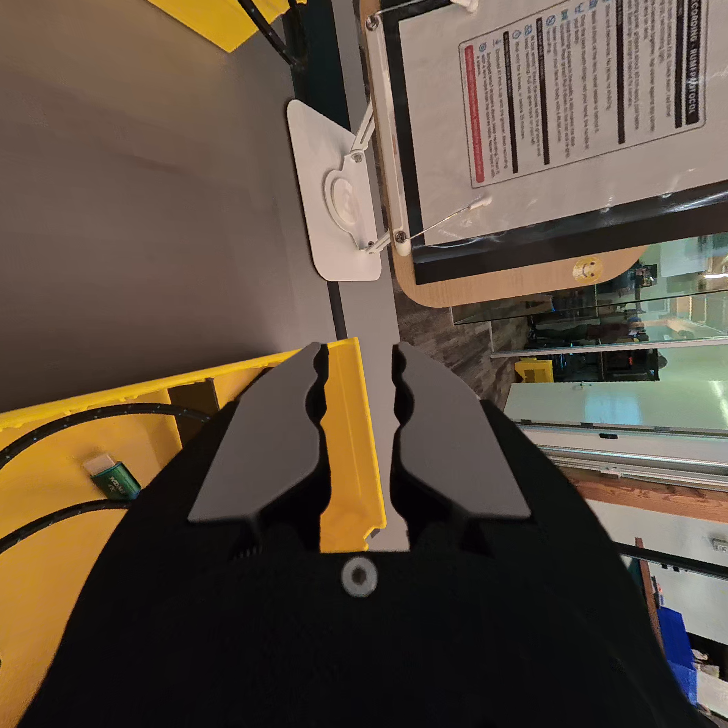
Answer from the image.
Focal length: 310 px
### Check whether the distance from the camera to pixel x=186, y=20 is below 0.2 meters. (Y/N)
N.

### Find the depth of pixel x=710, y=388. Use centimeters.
345.3 centimeters.

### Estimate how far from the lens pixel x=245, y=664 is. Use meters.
0.041 meters.

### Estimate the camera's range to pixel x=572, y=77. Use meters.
0.266 meters.

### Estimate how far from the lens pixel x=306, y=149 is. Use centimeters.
39.8 centimeters.

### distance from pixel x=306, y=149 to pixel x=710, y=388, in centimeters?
506.1 centimeters.

